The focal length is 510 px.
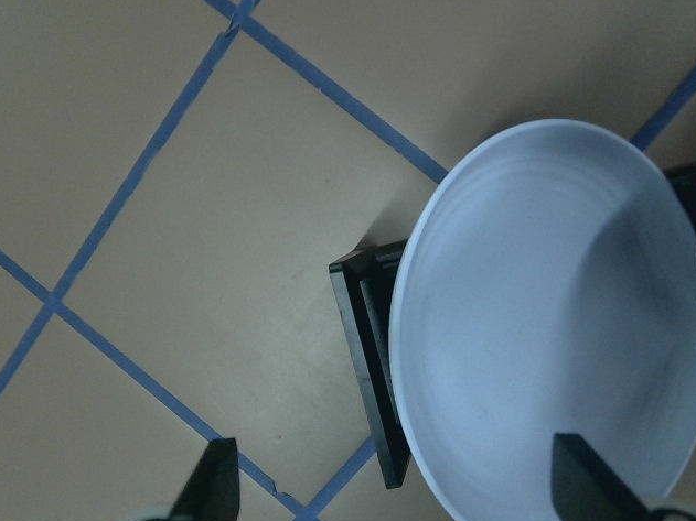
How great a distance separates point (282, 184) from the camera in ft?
0.982

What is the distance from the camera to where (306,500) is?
0.327 metres

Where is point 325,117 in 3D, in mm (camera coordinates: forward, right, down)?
(290, -12, -81)

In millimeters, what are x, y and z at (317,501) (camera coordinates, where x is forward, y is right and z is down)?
(326, -20, 154)

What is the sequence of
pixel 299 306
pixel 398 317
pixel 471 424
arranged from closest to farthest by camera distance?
pixel 398 317 < pixel 471 424 < pixel 299 306

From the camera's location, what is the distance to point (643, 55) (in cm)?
26.0

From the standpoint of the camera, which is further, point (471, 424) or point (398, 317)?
point (471, 424)

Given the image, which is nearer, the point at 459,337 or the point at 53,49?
the point at 459,337

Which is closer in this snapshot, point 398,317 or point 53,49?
point 398,317

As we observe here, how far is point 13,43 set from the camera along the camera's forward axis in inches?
12.40

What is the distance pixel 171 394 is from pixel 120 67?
20.5 centimetres

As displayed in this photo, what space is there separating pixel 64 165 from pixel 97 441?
18.4 centimetres

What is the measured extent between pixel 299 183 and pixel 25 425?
0.259 m

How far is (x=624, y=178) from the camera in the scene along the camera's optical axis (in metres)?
0.233

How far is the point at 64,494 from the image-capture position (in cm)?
35.7

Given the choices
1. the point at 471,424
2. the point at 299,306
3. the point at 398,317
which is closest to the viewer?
the point at 398,317

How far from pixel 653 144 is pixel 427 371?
0.169 metres

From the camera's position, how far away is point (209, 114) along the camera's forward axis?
0.986 feet

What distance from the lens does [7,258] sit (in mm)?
338

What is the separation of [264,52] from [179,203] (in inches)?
4.02

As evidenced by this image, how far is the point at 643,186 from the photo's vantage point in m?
0.232

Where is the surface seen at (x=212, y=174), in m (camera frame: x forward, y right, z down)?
(0.306, -0.081, -0.051)

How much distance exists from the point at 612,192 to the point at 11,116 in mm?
351
